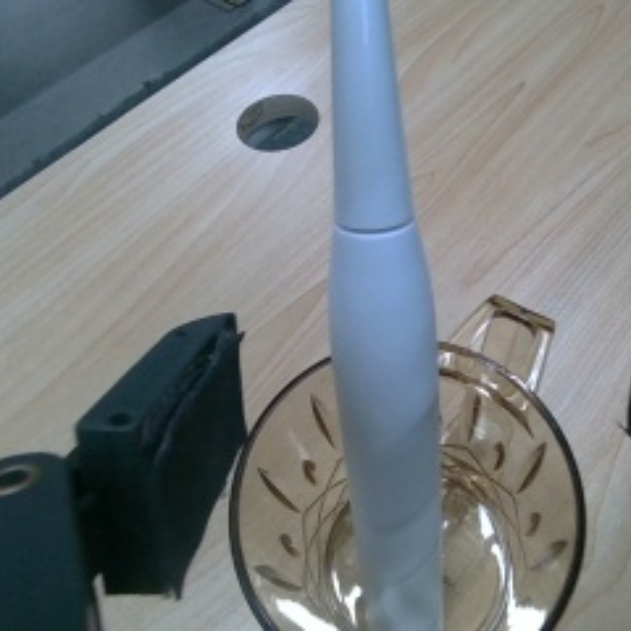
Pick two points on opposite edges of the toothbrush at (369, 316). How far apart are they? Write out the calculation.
Physical size ≈ 2.1 cm
Edge pixels: (329, 318), (431, 313)
Apparent size = √((431 − 329)² + (318 − 313)²) = 102 px
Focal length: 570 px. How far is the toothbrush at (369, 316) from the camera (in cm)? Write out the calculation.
Depth = focal length × physical size ÷ apparent size = 570 × 2.1 ÷ 102 = 11.7 cm
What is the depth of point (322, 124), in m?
0.33
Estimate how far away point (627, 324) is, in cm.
25.2
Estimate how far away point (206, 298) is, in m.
0.28
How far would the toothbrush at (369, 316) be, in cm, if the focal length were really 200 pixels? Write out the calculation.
Depth = focal length × physical size ÷ apparent size = 200 × 2.1 ÷ 102 = 4.1 cm
